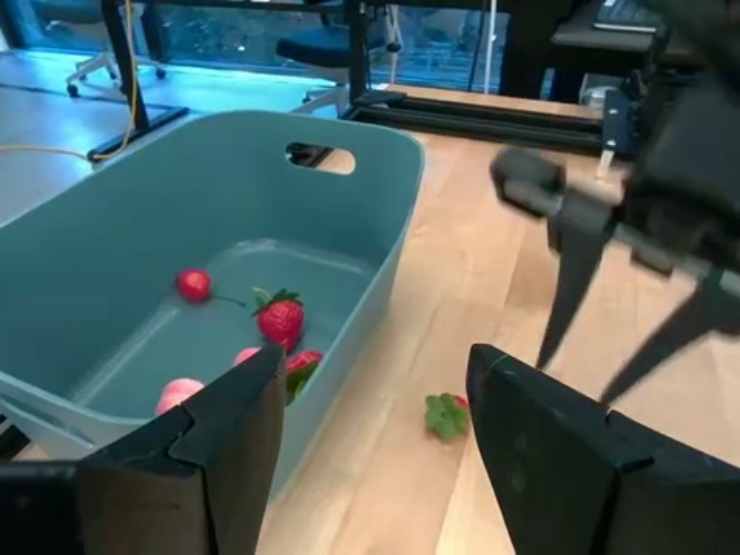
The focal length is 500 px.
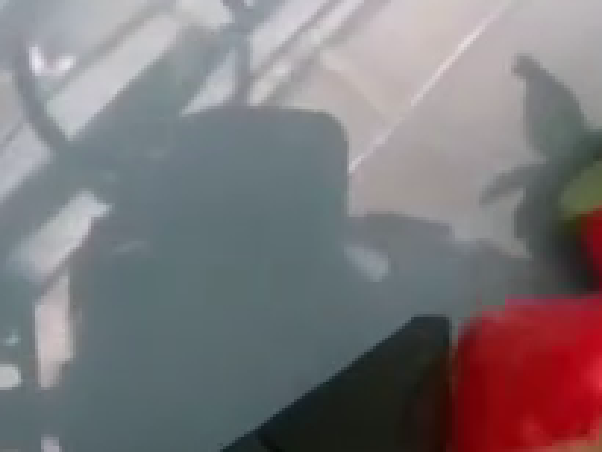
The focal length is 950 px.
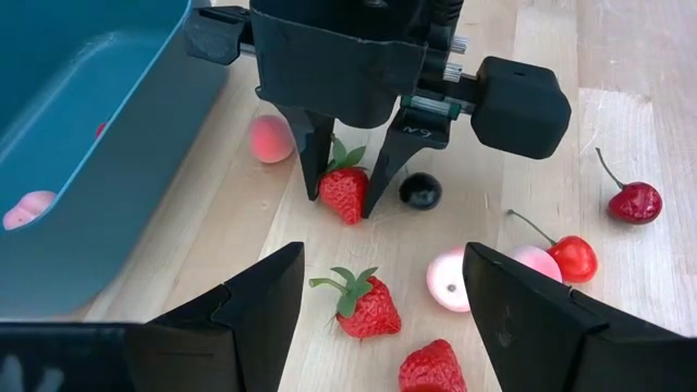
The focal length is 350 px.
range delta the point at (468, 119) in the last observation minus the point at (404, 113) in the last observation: 0.3 feet
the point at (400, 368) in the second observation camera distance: 0.3 feet
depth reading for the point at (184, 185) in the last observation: 0.8 feet
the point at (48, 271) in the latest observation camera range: 0.6 feet
